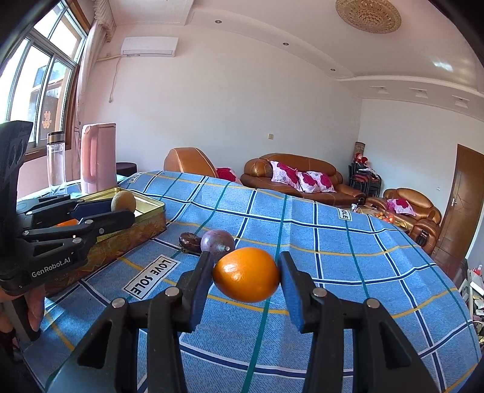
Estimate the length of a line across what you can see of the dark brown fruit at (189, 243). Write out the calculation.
Real size ≈ 3.1 cm
Edge pixels: (188, 251), (192, 232)
Apparent size = √((192 - 188)² + (251 - 232)²) = 19 px
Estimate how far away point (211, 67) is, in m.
2.073
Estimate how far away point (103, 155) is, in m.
0.421
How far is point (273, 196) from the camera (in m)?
0.448
